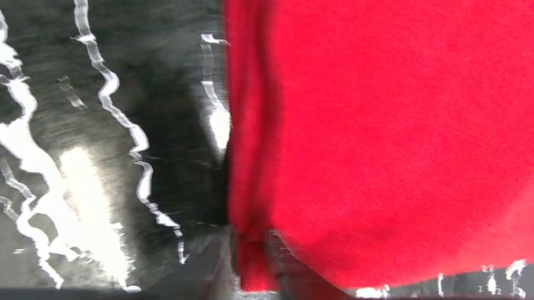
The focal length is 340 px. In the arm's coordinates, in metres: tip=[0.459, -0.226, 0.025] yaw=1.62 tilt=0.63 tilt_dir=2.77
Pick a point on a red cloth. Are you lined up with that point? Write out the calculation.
Red cloth: at (394, 135)
Where the gripper would land if lowered vertically: (247, 233)
Offset right in the picture ≈ 0.061 m
Offset up in the picture ≈ 0.043 m
Picture right, in the arm's axes = (cos(yaw), sin(yaw)) = (cos(1.62), sin(1.62)) = (-0.049, 0.999)
Picture up, in the arm's axes = (-sin(yaw), cos(yaw)) = (-0.999, -0.049)
Move = offset right · picture right + offset up · picture up = 0.061 · (-0.049, 0.999) + 0.043 · (-0.999, -0.049) = (-0.046, 0.059) m
Target = tip + move = (0.459, -0.226) + (-0.046, 0.059) = (0.413, -0.167) m
Length of the move = √((-0.046)² + 0.059²) = 0.075 m
Lined up (within 0.02 m)? 0.075 ≥ 0.02, so no
